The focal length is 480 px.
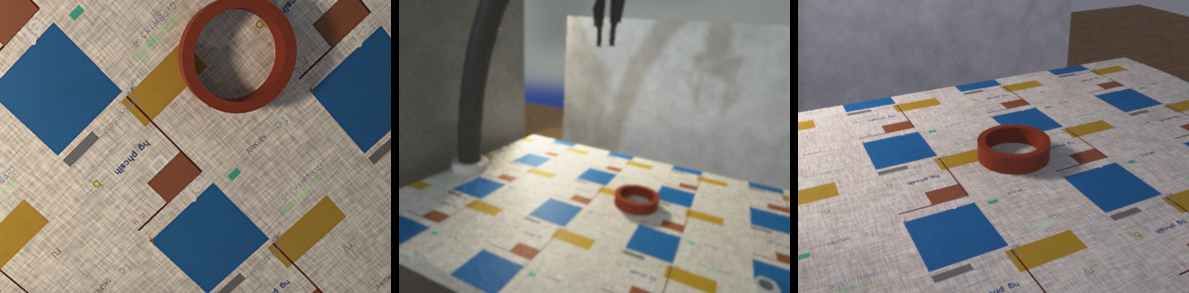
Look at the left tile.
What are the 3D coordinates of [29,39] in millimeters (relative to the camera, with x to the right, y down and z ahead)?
(-139, -90, 395)

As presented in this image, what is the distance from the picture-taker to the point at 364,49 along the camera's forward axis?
0.45 meters

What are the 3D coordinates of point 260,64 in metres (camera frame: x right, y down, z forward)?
(0.056, -0.072, 0.435)

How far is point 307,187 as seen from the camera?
1.541ft

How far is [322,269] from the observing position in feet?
1.62

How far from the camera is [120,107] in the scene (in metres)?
0.42

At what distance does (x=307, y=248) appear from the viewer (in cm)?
48.4

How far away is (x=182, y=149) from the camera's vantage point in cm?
44.0

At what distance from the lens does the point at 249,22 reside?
425 mm

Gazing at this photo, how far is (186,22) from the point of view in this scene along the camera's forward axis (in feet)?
1.36

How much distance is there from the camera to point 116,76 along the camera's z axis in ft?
1.36
